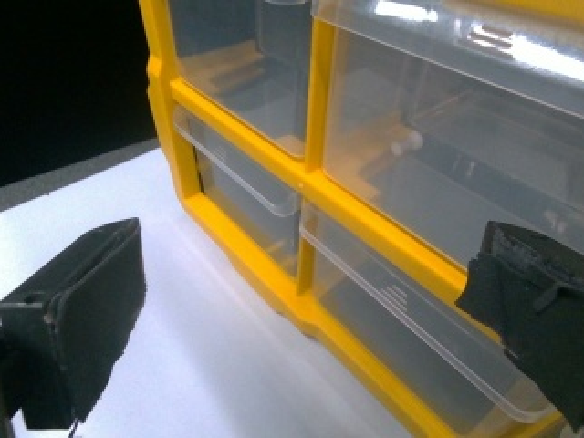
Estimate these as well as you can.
Tell me how far into the scene point (457, 135) sits, measured from the camera. Reply in plain English. Looks like 12.2 cm.
Which is at a greater distance from the camera, point (190, 163) or the low drawer @ (420, 333)? Reply in plain English. Point (190, 163), I'd say.
In terms of depth, which comes first from the camera: point (55, 250) or point (227, 104)? Reply in plain English. It looks like point (227, 104) is nearer.
Find the depth of point (572, 327). Reply in plain English. Depth: 7.0 cm.
What depth would a depth sensor at the camera report for point (325, 125)? Reply in plain English. Point (325, 125) sits about 16.0 cm away.
Depth of point (349, 203) from the viewer? Reply in plain English. Around 16.7 cm.
